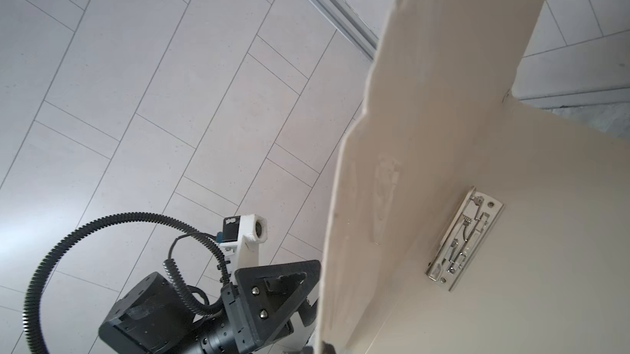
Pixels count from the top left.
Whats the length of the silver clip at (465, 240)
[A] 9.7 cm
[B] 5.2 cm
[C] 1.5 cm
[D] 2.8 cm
A
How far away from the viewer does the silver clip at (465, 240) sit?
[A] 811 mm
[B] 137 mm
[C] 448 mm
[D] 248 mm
D
